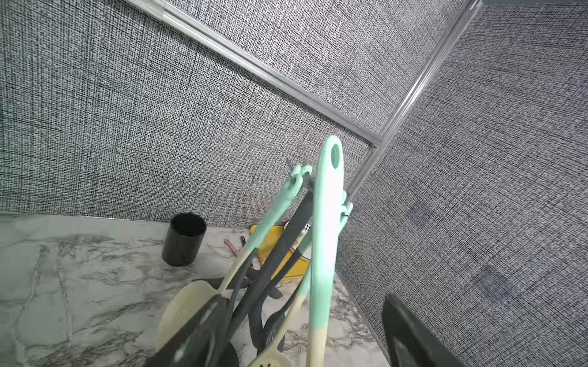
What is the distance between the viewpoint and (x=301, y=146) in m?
0.681

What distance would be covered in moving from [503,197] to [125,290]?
2.879 feet

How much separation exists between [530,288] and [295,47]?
0.749 m

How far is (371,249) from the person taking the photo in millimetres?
753

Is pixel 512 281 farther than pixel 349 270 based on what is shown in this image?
No

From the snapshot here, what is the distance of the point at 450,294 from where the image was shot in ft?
1.831

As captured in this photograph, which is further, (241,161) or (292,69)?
(241,161)

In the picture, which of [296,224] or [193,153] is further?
[193,153]

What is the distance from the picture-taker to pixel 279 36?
1.597 feet

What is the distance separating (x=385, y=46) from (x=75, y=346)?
0.916 metres

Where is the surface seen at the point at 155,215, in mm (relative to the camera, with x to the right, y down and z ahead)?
(-415, 76, 586)

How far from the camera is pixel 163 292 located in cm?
43.9

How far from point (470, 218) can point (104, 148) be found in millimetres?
927

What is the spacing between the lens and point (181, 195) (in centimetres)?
59.3

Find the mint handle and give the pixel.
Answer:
[326,222]

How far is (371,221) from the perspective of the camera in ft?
2.544

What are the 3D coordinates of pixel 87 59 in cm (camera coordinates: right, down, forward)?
(-41.0, -23.0, 39.4)

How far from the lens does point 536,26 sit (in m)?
0.520
